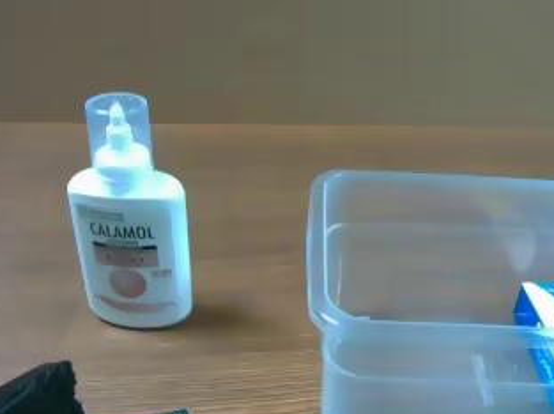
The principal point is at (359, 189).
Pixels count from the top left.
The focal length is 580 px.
Suppose the camera sits at the origin with axes x right, y down, z forward. Where, in centimetres, is the white Calamol bottle? (-11.8, 0.4, 29.4)
